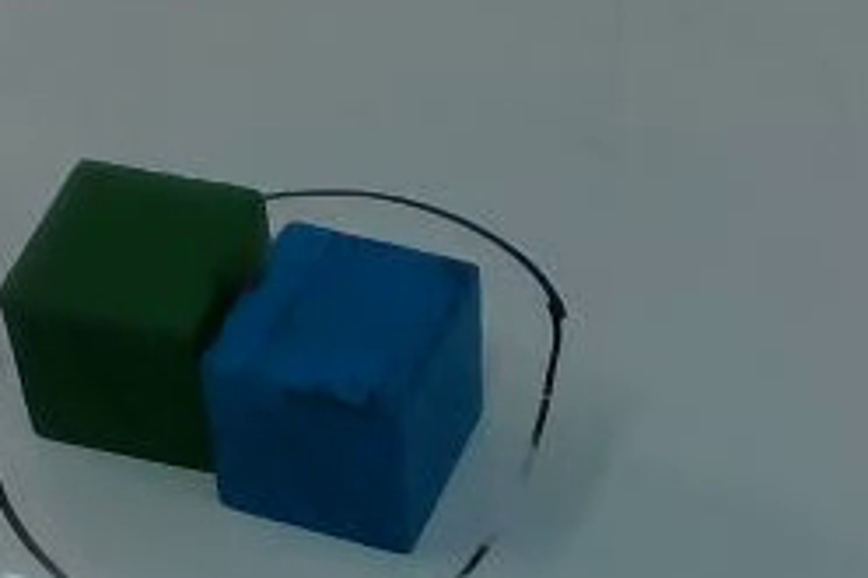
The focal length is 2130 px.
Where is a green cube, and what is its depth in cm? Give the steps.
Location: (138, 257)
Opposite edges: (95, 445), (154, 174)
Span in pixels = √((154 - 95)² + (445 - 174)²) = 277 px
Physical span ≈ 6.5 cm
Distance = focal length · physical span / span in pixels = 2130 · 6.5 / 277 = 50.0 cm
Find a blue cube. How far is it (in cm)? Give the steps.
Location: (348, 359)
Opposite edges: (304, 528), (381, 244)
Span in pixels = √((381 - 304)² + (528 - 244)²) = 294 px
Physical span ≈ 6.7 cm
Distance = focal length · physical span / span in pixels = 2130 · 6.7 / 294 = 48.5 cm
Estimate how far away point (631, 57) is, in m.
0.609
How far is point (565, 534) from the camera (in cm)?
49.3
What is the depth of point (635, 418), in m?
0.516
